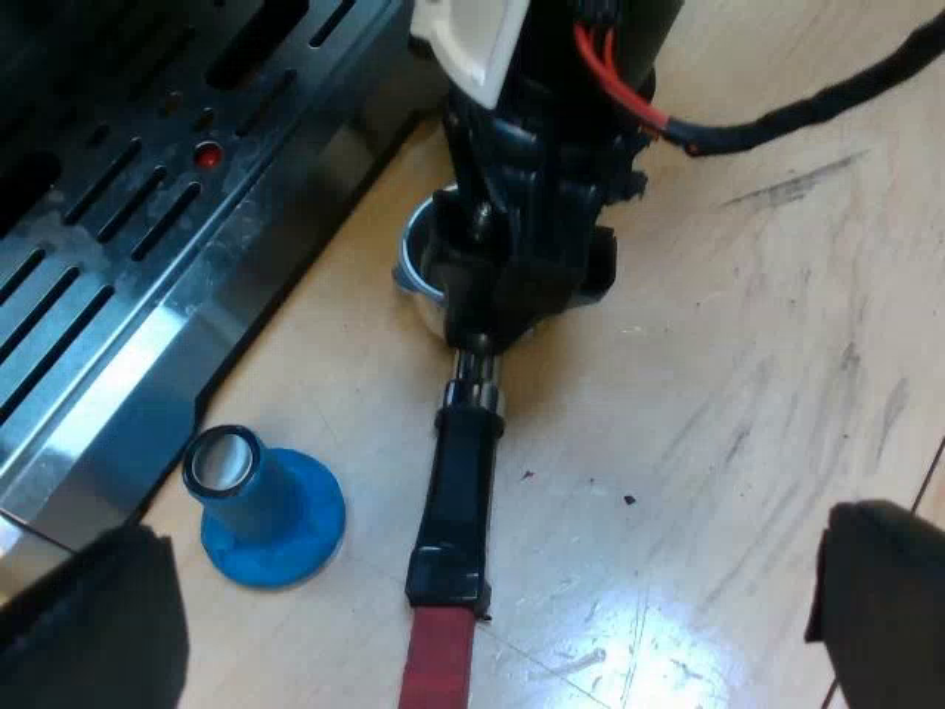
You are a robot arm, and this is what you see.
In reality, the blue tamper is 49 millimetres wide.
From the viewpoint of this photo, the blue tamper is 286 millimetres away.
As the crow flies, the espresso machine seen at column 133, row 223 to the blue tamper seen at column 266, row 510 is 117 millimetres.
